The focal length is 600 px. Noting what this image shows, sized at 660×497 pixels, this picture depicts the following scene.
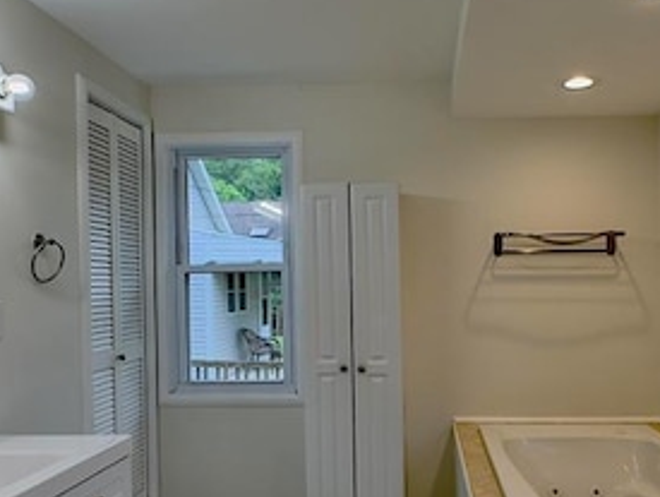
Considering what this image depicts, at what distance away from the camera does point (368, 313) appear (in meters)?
2.81

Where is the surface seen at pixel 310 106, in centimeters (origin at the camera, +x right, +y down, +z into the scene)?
(-7, -73, 325)

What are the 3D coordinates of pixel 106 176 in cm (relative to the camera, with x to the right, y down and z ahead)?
(-100, -32, 295)

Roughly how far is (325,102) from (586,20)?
5.30 ft

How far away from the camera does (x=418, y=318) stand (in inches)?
121

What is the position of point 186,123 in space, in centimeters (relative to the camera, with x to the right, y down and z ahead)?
(-73, -65, 337)

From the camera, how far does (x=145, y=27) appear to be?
2.65 meters

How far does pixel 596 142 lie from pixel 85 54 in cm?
245

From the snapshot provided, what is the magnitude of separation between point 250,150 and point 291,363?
1190 mm

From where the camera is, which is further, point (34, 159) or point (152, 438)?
point (152, 438)

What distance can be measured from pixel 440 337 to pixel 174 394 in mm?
1472

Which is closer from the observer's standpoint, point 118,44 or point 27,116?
point 27,116

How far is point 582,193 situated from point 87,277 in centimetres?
238

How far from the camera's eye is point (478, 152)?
3.08 meters

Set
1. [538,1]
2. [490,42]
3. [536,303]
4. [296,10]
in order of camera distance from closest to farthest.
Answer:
1. [538,1]
2. [490,42]
3. [296,10]
4. [536,303]

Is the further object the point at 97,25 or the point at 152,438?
the point at 152,438

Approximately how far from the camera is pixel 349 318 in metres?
2.82

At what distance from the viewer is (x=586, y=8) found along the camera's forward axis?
5.77ft

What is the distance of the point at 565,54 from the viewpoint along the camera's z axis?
7.00 feet

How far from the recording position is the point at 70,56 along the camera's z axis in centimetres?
268

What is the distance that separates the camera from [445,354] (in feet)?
9.99

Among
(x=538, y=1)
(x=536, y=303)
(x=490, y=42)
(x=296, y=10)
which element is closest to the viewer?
(x=538, y=1)

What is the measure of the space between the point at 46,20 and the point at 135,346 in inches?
59.5
